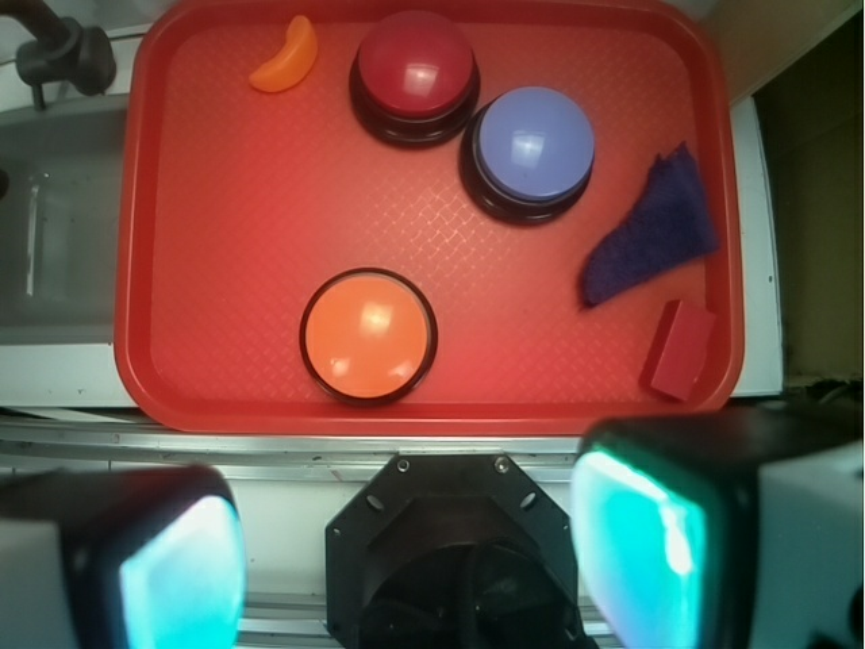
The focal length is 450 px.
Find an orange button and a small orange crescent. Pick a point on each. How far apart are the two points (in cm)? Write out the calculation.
Orange button: at (366, 334), depth: about 25.8 cm
Small orange crescent: at (287, 61), depth: about 29.1 cm
Offset across the image: about 19.2 cm
Depth offset = 29.1 - 25.8 = 3.3 cm
Distance = sqrt(offset across the image^2 + depth offset^2) = sqrt(19.2^2 + 3.3^2) = 19.5 cm
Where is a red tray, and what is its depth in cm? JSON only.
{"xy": [215, 272], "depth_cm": 29.4}
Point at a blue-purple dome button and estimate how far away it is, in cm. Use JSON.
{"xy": [531, 146], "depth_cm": 26.8}
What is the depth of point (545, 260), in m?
0.296
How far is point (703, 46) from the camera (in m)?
0.291
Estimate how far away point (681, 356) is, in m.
0.284
